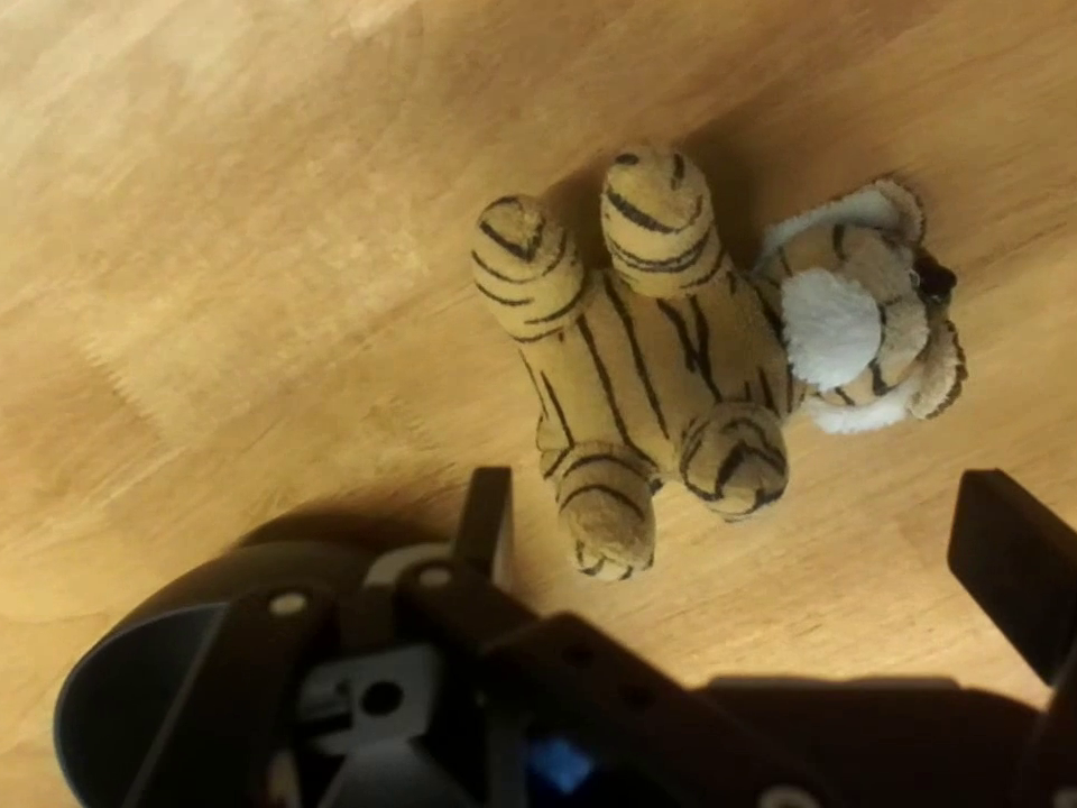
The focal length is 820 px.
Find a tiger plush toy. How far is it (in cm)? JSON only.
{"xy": [680, 346], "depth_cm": 22.9}
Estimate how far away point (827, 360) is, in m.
0.23
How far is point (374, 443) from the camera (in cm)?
30.9
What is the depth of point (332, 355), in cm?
29.2
